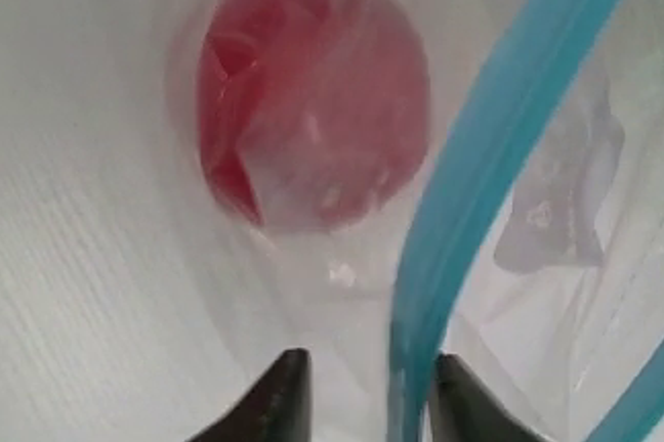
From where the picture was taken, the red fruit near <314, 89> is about 279 millimetres away.
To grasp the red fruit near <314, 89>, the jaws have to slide left.
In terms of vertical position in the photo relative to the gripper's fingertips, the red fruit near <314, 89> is further up.
